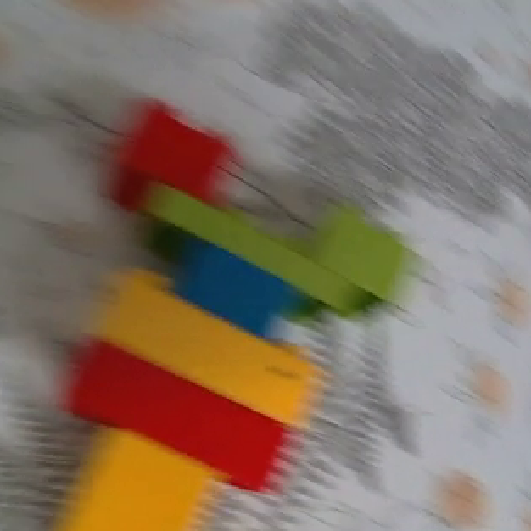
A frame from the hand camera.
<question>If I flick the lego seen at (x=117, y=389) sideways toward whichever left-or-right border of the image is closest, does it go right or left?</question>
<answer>left</answer>
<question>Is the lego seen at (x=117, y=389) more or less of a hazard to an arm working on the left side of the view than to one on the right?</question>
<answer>more</answer>
